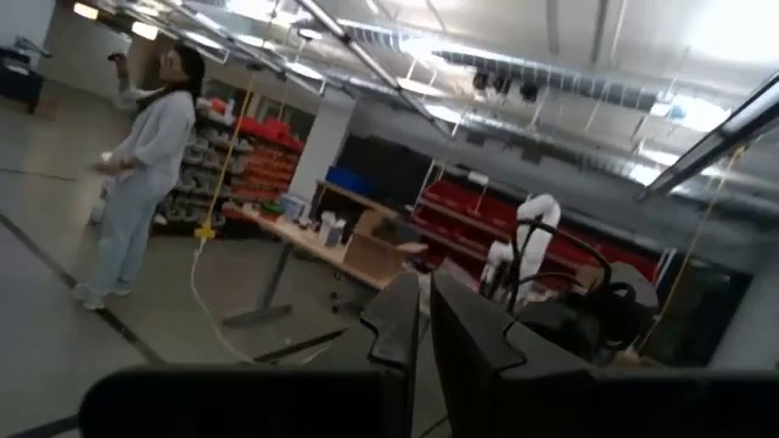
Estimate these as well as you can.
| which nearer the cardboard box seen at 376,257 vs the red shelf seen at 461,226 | the cardboard box |
